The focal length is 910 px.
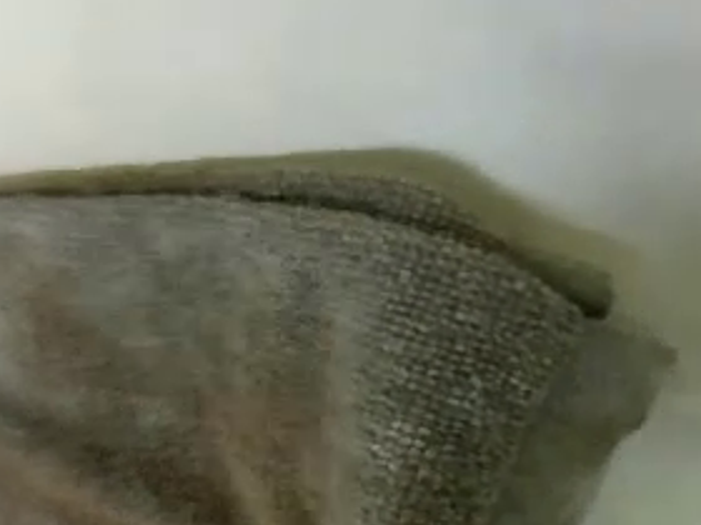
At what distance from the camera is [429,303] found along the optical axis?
0.122m

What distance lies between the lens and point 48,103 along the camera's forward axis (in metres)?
0.164

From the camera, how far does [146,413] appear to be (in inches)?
6.35

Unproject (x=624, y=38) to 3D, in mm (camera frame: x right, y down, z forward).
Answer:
(42, -35, 134)

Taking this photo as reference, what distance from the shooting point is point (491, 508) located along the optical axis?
0.123m

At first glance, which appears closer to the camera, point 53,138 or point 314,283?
point 314,283

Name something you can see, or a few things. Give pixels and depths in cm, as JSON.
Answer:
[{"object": "cloth", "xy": [311, 443], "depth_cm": 13.8}]

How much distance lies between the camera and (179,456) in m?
0.158

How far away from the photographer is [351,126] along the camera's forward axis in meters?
0.150

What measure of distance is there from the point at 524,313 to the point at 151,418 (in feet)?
0.245

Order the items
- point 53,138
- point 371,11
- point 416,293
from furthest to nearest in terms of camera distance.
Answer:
point 53,138, point 371,11, point 416,293

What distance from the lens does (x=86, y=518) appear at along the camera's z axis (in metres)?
0.169

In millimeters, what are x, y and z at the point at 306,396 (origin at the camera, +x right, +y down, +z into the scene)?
(-7, 20, 137)

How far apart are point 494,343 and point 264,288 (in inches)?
1.61

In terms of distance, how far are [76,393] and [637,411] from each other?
4.03 inches

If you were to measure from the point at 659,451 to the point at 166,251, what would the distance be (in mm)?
92

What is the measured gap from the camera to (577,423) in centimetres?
13.5

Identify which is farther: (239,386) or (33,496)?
(33,496)
